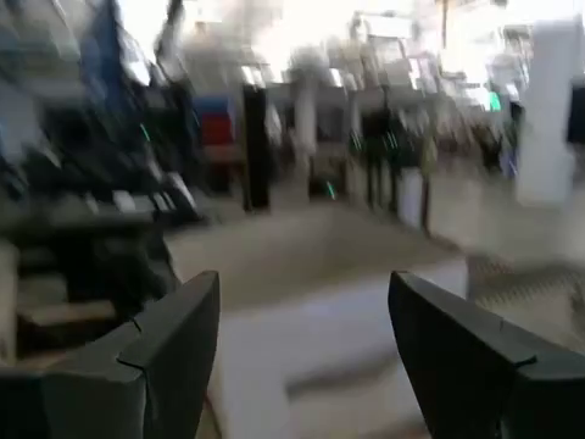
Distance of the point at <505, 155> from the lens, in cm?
481.2
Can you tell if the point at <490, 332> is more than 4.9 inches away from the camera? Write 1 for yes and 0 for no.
0
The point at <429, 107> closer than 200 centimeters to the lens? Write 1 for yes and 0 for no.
0
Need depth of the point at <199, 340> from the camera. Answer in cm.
8.2
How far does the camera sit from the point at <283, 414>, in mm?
401
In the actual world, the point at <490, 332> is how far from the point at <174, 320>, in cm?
5.7
